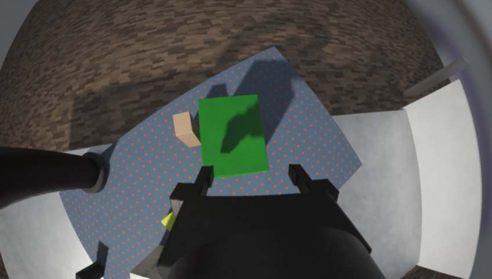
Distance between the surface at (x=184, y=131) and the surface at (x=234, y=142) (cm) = 9.8
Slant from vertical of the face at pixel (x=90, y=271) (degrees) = 0
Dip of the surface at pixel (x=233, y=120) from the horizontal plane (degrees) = 0
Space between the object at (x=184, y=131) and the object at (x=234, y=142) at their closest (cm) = 1.8
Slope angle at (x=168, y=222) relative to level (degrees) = 0
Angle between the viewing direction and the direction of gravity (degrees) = 13
